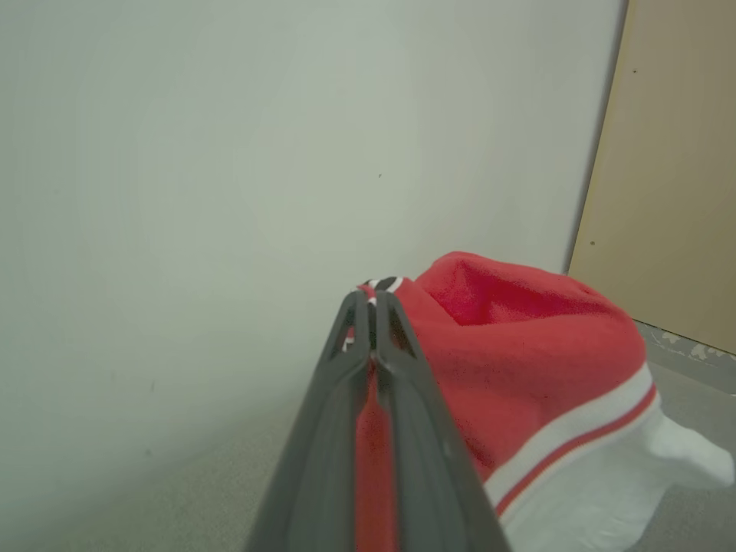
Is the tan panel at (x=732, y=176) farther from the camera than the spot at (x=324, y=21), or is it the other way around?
The tan panel at (x=732, y=176).

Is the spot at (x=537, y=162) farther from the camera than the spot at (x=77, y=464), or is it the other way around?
The spot at (x=537, y=162).

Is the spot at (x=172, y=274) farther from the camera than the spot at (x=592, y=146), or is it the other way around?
The spot at (x=592, y=146).

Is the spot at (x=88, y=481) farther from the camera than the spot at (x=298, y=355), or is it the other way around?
The spot at (x=298, y=355).

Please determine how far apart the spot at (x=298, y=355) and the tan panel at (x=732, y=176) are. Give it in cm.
~98.9 cm.

